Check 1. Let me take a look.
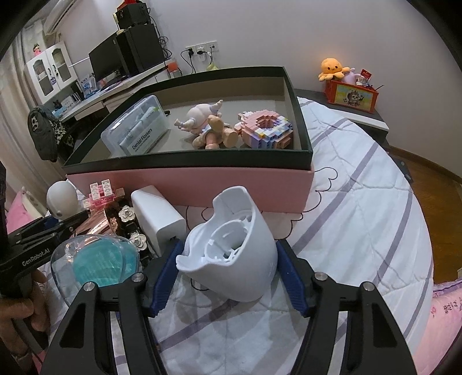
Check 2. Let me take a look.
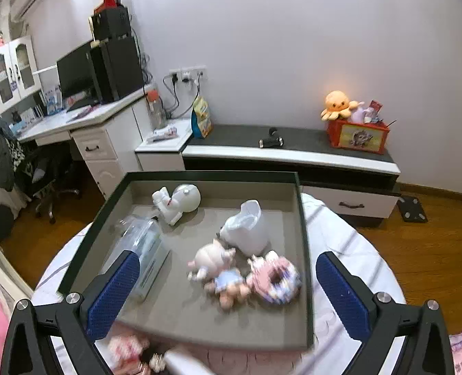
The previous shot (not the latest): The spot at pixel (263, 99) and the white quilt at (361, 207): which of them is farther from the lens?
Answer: spot at pixel (263, 99)
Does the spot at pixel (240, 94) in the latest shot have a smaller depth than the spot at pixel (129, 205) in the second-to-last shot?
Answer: no
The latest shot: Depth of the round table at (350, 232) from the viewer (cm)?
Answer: 27.0
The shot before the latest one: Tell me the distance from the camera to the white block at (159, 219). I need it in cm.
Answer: 11.2
